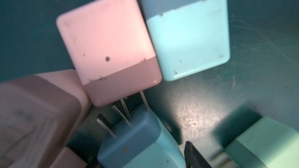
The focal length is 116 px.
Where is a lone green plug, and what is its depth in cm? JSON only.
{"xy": [271, 146], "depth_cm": 8.3}
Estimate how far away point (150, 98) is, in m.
0.09
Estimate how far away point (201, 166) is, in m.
0.07
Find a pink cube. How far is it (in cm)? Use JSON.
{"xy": [107, 42], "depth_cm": 5.7}
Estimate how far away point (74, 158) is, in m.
0.09
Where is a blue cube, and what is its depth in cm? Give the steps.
Position in the image: (188, 37)
Edge pixels: (146, 26), (227, 13)
Size in the image = √((227 - 146)² + (26 - 13)²) = 82 px
True size ≈ 4.2 cm
Distance = focal length × true size / size in the image = 116 × 4.2 / 82 = 5.9 cm
